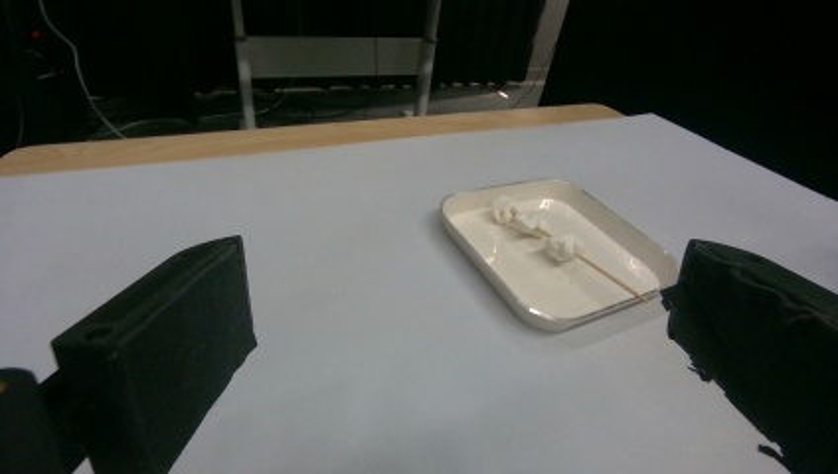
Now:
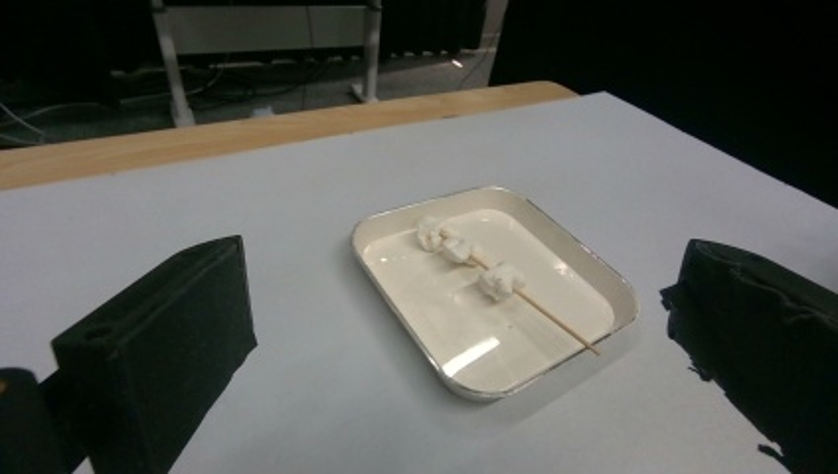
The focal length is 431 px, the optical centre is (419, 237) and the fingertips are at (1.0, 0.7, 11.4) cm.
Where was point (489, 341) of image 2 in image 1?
[554, 291]
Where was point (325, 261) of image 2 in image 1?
[417, 227]
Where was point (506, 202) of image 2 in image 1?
[564, 193]
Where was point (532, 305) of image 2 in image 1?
[591, 266]
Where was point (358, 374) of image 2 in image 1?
[450, 305]
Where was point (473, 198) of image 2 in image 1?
[537, 188]
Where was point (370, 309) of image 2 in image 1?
[457, 262]
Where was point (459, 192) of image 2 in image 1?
[525, 182]
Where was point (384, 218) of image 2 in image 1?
[465, 196]
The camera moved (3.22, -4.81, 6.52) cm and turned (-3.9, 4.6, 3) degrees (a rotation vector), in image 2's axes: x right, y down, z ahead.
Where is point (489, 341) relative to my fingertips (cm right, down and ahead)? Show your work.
Match in image 1: (554, 291)
Lens distortion: small
Corrected for the turn = (554, 291) rotated by (3.9, -4.6, -3) degrees = (518, 255)
Disparity in y = 255 - 341 = -86 px
Pixels from centre = 255 - 237 = 18 px
Depth = (focal length × move down - pixels from centre × move ahead) / disparity = (431 × (-4.81) - 18 × 6.52) / (-86) = (-2073.11 - 117.36) / (-86) = -2190.47 / (-86) = 25.5 cm
Right of the camera = (x - centre x) × depth / focal length = (489 - 419) × 25.5 / 431 = 4.1 cm
Down from the camera = (y - centre y) × depth / focal length = (341 - 237) × 25.5 / 431 = 6.2 cm
Offset = (right, down, depth) - fingertips = (4.1, 6.2, 25.5) - (1.0, 0.7, 11.4) = (3.1, 5.5, 14.1) cm
If I closed now, would that point be between the fingertips? no
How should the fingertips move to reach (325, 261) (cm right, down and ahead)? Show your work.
Match in image 1: (417, 227)
Lens distortion: small
Corrected for the turn = (417, 227) rotated by (3.9, -4.6, -3) degrees = (381, 198)
Disparity in y = 198 - 261 = -63 px
Pixels from centre = 198 - 237 = -39 px
Depth = (focal length × move down - pixels from centre × move ahead) / disparity = (431 × (-4.81) - (-39) × 6.52) / (-63) = (-2073.11 - (-254.28)) / (-63) = -1818.83 / (-63) = 28.9 cm
Right of the camera = (x - centre x) × depth / focal length = (325 - 419) × 28.9 / 431 = -6.3 cm
Down from the camera = (y - centre y) × depth / focal length = (261 - 237) × 28.9 / 431 = 1.6 cm
Offset = (right, down, depth) - fingertips = (-6.3, 1.6, 28.9) - (1.0, 0.7, 11.4) = (-7.3, 0.9, 17.5) cm
If I closed now, would that point be between the fingertips? no
